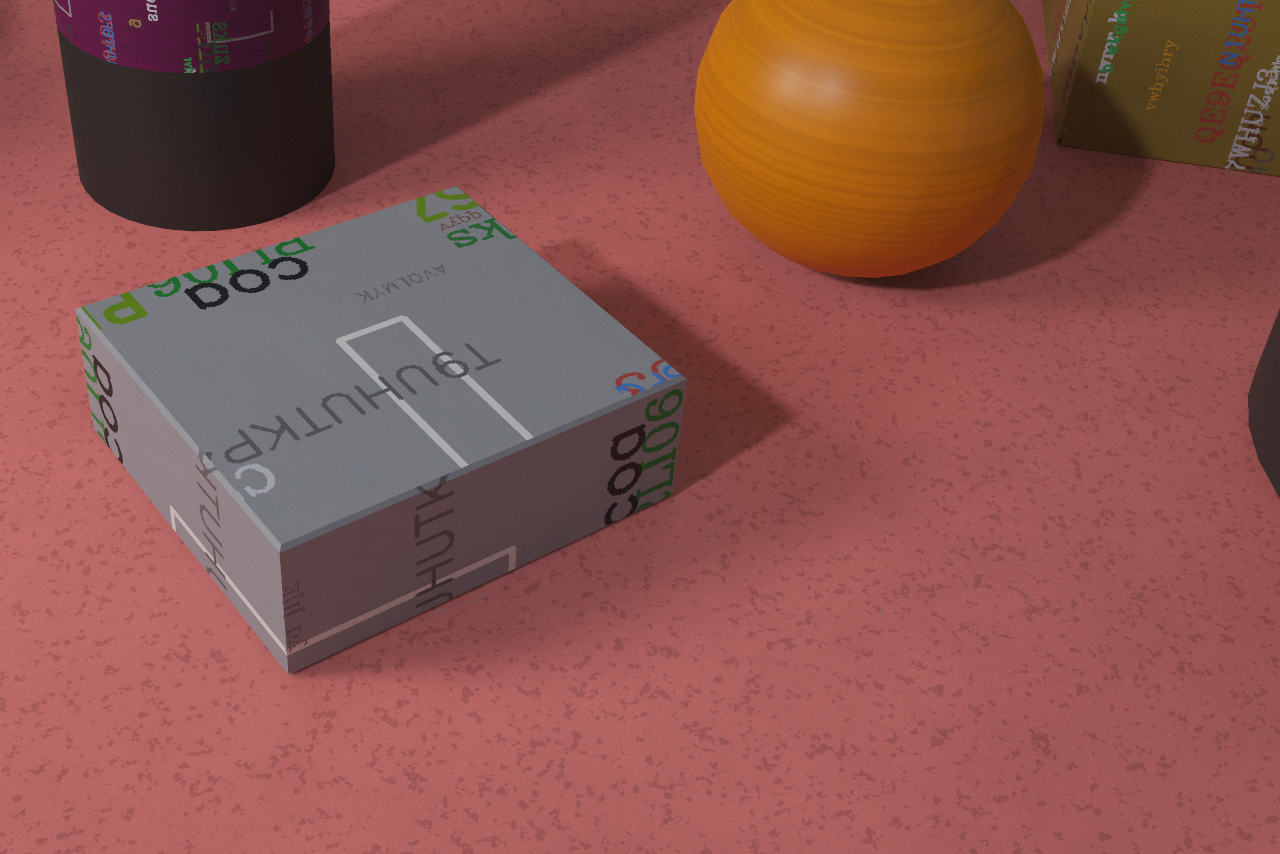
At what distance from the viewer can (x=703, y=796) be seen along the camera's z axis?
0.913 feet

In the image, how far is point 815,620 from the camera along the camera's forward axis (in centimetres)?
31.1

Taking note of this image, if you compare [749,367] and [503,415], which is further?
[749,367]

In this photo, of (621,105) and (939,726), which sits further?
(621,105)

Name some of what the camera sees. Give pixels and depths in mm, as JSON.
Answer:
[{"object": "box", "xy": [378, 417], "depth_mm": 298}]

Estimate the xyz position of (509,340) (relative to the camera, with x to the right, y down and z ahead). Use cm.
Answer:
(-2.4, -1.6, 31.8)

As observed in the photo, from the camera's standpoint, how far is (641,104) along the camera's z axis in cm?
45.1

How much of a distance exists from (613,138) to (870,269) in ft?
0.302

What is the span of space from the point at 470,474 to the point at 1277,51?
252 mm

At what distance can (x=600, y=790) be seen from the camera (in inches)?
10.93

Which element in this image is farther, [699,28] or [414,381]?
[699,28]

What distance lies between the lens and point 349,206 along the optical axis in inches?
15.85

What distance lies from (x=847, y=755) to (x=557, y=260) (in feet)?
0.493

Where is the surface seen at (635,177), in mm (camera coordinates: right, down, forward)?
(-1, -61, 423)

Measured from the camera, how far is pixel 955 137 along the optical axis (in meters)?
0.352

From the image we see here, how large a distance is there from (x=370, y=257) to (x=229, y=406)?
5.1cm

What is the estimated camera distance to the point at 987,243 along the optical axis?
0.413 m

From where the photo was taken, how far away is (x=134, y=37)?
0.359 m
